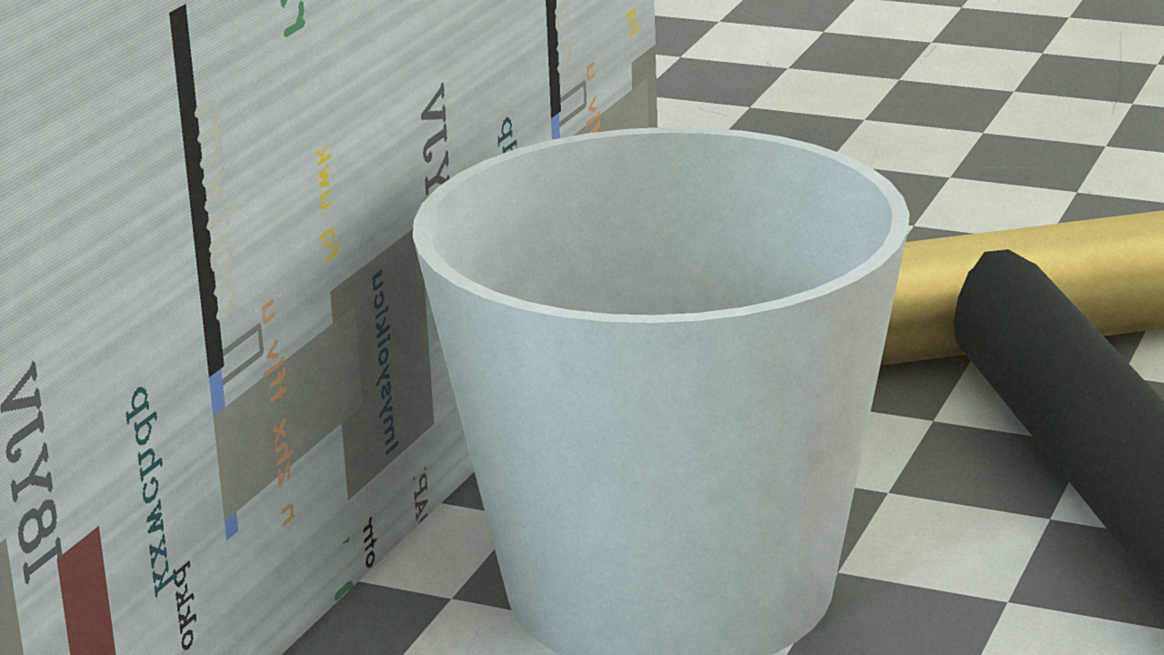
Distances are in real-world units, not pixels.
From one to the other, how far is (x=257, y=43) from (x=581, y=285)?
0.096m

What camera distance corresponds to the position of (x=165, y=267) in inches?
17.12

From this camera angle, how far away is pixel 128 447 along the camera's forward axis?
0.433 meters

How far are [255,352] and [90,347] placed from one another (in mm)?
50

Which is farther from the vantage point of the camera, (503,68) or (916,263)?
(916,263)

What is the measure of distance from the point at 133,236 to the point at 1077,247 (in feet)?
0.793

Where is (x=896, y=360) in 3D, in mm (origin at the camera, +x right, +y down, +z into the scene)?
(69, 7, 584)

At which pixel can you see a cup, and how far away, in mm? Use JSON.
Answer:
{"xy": [672, 417], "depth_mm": 447}

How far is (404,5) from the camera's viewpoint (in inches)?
19.43

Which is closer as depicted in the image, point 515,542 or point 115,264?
point 115,264

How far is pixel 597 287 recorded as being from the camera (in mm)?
519

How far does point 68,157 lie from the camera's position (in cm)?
40.6

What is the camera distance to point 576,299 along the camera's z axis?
0.518 metres

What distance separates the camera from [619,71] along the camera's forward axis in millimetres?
586

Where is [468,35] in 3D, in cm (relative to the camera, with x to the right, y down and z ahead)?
(-2.2, -5.7, 51.9)

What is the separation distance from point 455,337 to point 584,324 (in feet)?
0.110

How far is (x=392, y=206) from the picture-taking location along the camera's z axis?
50.1cm

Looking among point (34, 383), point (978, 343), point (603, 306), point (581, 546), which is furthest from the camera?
point (978, 343)
